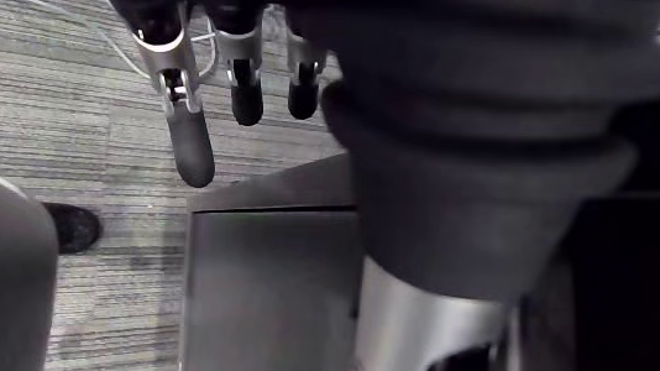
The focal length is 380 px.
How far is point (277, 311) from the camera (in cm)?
19.2
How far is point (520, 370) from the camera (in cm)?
8.8
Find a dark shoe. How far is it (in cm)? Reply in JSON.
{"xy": [78, 228], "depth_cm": 51.2}
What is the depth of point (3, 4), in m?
0.506
